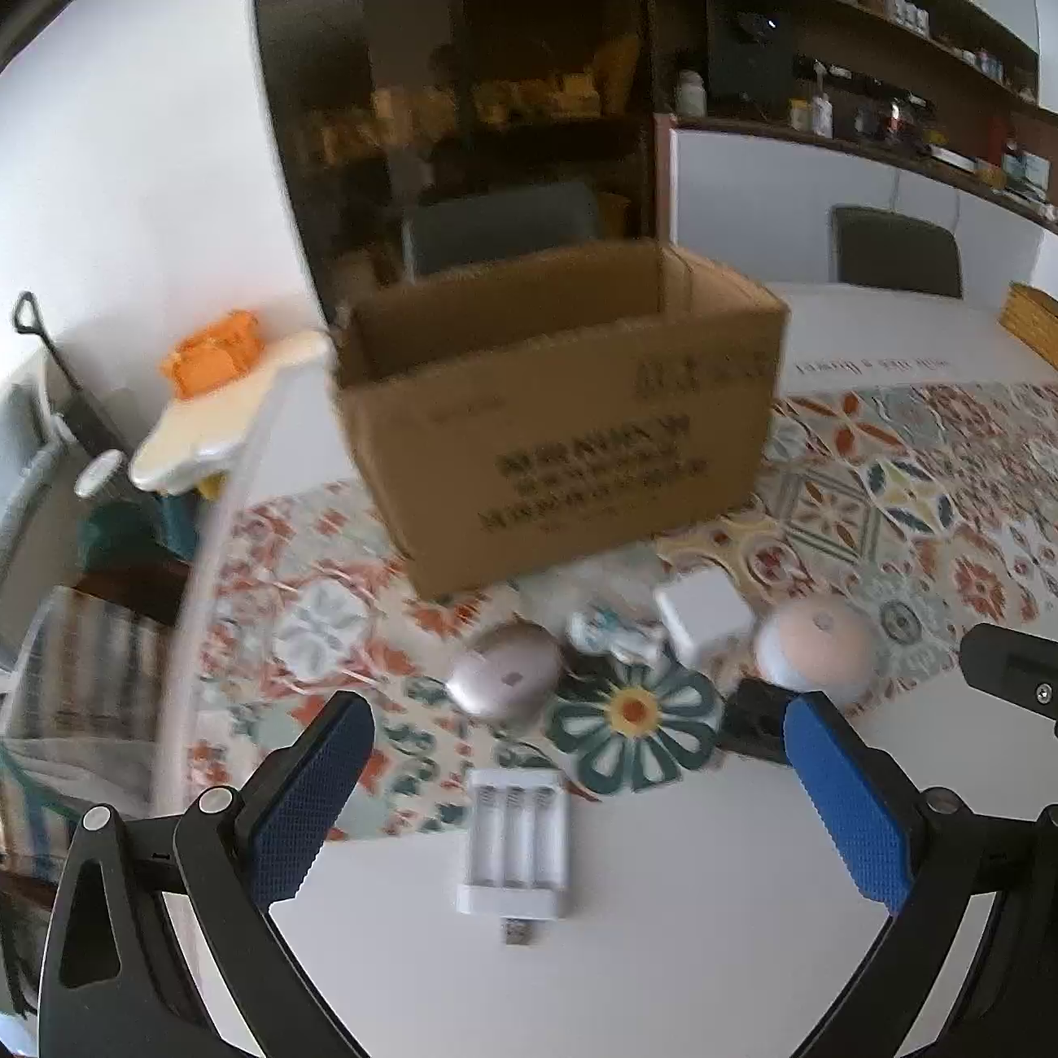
Is the silver mouse seen at [506, 680] farther from the camera than the white battery charger seen at [514, 845], or is it the other way around?
I'd go with the silver mouse.
Edge to edge, how wide is the silver mouse seen at [506, 680]?
It's about 4.9 cm across.
From the camera, how far is the round pinkish dome light seen at [815, 652]?
I'd estimate 23.2 cm.
Depth reading at the white charger cube seen at [702, 614]?
Its depth is about 25.7 cm.
Please tell me the depth of the open cardboard box seen at [561, 406] as seen from the camera.
Somewhere near 22.5 cm.
